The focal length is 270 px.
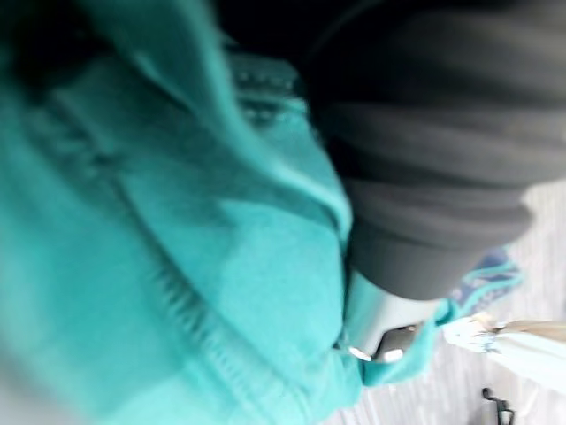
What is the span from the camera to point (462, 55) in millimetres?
60

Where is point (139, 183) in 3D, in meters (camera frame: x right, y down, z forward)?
(-0.051, -0.012, 0.090)

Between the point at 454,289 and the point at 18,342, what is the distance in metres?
0.143

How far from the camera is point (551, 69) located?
0.074 metres

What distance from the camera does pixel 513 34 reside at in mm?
64

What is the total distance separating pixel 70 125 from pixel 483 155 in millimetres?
122

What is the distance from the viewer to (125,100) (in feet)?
0.292

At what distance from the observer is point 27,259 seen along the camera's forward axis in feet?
0.260

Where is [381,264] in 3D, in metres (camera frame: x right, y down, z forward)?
(0.030, 0.014, 0.088)

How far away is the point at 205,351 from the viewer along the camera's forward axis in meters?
0.098

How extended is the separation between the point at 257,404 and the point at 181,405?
3.0 cm

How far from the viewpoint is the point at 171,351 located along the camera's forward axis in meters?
0.094

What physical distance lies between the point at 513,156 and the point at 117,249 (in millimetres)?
119

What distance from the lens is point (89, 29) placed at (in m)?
0.087

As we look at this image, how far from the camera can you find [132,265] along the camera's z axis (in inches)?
3.60

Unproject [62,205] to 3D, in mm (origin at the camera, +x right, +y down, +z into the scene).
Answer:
(-71, -5, 83)

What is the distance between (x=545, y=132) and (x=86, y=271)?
0.446 ft

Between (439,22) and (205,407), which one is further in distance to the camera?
(205,407)

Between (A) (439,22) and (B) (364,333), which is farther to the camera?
(B) (364,333)

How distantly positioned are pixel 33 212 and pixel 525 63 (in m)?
0.137
